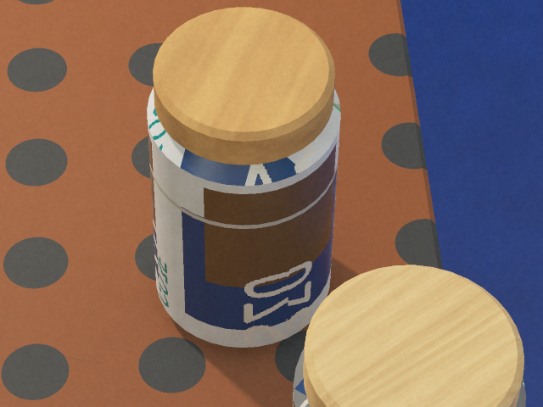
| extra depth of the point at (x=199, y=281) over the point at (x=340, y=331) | 123 mm |
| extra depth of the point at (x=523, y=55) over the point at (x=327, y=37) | 872 mm |
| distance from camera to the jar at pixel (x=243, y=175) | 591 mm |
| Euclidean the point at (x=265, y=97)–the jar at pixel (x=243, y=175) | 25 mm |
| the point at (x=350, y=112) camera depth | 735 mm |
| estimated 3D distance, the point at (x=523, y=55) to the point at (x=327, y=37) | 894 mm |
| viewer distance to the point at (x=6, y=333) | 669 mm |
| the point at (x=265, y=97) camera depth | 587 mm |
